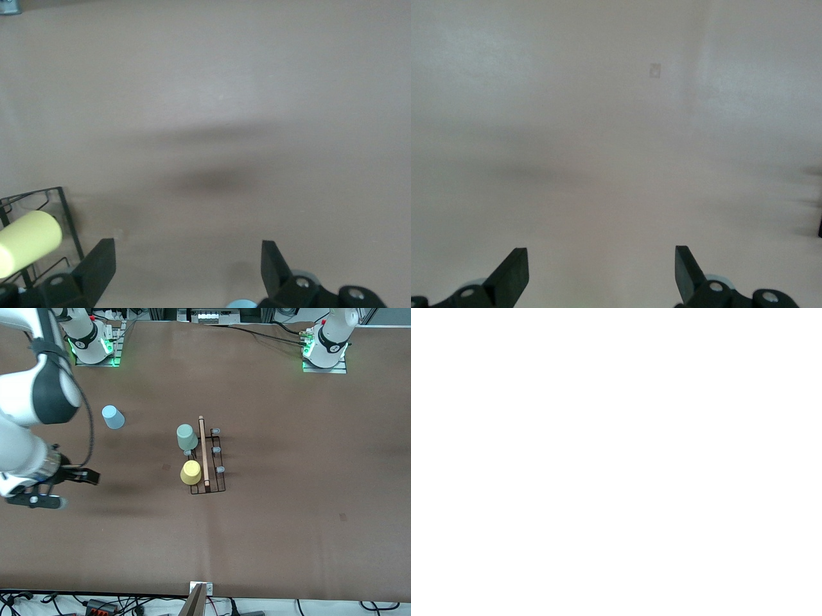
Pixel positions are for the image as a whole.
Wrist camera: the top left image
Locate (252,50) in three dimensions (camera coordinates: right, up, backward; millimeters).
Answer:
(78, 178, -423)

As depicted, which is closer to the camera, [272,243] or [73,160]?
[272,243]

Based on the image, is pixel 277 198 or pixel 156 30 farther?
pixel 277 198

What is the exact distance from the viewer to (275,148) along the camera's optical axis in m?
0.451

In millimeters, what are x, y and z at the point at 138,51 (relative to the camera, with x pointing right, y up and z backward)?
(-119, 180, -430)

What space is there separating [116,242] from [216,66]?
389 millimetres

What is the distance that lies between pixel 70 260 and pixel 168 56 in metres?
0.448

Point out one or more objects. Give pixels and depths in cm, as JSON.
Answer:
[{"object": "yellow cup", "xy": [28, 241], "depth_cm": 34.0}]

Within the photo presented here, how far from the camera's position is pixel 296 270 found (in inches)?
19.15

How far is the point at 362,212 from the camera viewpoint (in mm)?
464

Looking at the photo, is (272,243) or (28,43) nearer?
(272,243)

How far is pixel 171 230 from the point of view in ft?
1.590

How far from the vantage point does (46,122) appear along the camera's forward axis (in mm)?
456

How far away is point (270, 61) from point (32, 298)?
431 millimetres

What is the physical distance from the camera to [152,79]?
437 millimetres

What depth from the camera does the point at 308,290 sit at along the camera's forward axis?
0.099 m

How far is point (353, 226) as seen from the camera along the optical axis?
1.542ft

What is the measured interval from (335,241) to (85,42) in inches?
23.17
